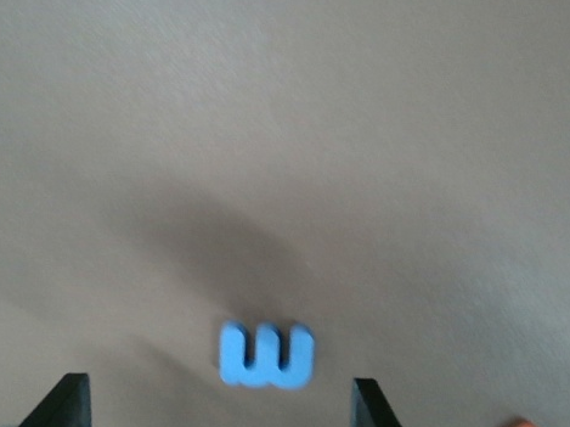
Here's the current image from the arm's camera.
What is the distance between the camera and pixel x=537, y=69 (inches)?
around 7.1 in

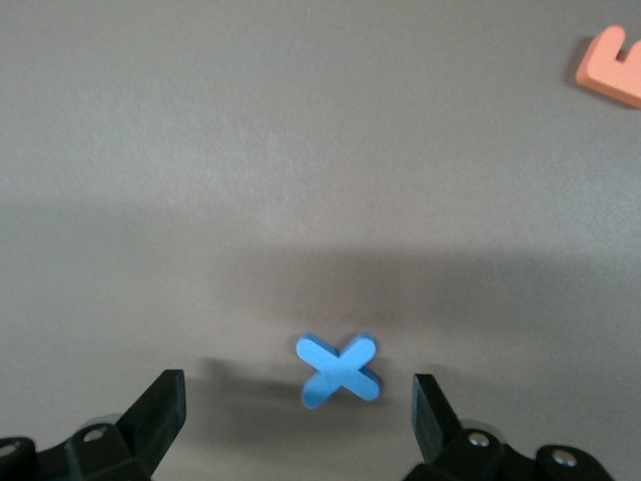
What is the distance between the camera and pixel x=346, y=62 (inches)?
around 6.1 in

